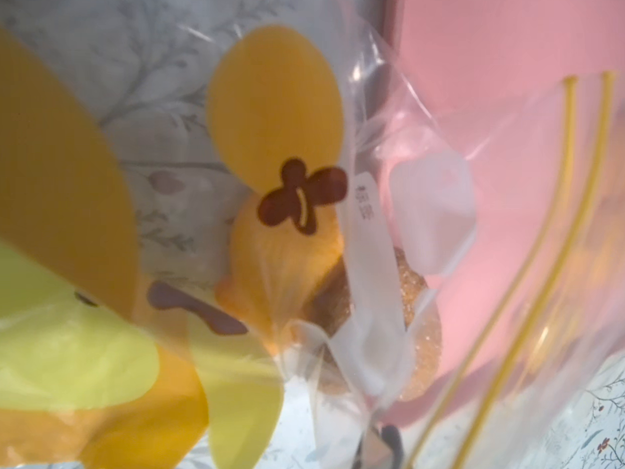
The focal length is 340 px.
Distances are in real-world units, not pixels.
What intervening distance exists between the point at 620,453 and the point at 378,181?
42.0cm

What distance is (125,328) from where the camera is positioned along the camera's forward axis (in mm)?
101

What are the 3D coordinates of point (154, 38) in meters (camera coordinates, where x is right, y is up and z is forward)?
(-0.035, 0.042, 0.089)

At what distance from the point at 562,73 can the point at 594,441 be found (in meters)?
0.32

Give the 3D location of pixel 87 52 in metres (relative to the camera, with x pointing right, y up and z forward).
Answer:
(-0.047, 0.037, 0.087)

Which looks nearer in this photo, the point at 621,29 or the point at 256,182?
the point at 256,182

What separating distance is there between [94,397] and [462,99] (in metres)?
0.14

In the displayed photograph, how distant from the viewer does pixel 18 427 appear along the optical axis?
0.10m

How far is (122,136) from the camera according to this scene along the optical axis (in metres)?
0.09

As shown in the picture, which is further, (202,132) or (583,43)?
(583,43)

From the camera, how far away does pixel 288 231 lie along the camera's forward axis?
4.06 inches

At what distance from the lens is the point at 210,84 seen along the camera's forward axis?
0.09m

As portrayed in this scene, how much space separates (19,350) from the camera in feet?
0.31

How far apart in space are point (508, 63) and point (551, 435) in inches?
10.09

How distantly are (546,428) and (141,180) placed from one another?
28.6cm

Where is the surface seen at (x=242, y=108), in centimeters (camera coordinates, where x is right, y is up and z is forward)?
(-1.7, 3.1, 9.5)

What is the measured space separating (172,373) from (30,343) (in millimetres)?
33

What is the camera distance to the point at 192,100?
9.4cm

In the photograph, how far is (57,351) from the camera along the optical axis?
0.10 meters

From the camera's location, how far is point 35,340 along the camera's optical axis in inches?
3.76

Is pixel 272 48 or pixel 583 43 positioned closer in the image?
pixel 272 48
